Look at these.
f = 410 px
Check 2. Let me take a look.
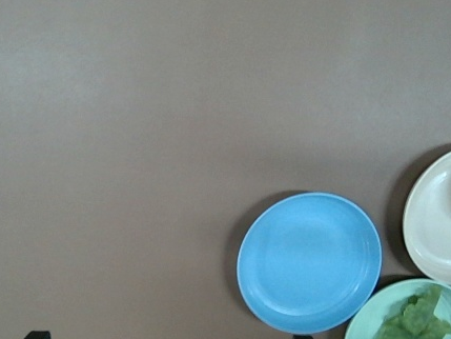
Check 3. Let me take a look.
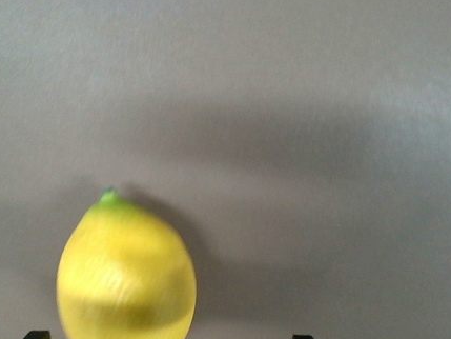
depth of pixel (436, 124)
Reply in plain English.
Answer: 225 mm, roughly.
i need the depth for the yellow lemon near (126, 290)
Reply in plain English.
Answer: I'd say 167 mm.
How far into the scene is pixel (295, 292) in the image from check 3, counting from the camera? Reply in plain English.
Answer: It's 235 mm away.
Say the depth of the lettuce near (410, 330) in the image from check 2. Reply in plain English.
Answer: It's about 576 mm away.
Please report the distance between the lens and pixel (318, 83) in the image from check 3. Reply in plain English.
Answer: Roughly 215 mm.
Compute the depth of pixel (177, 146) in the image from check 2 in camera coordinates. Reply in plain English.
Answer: I'd say 526 mm.
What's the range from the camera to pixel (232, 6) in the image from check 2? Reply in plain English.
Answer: Around 514 mm.
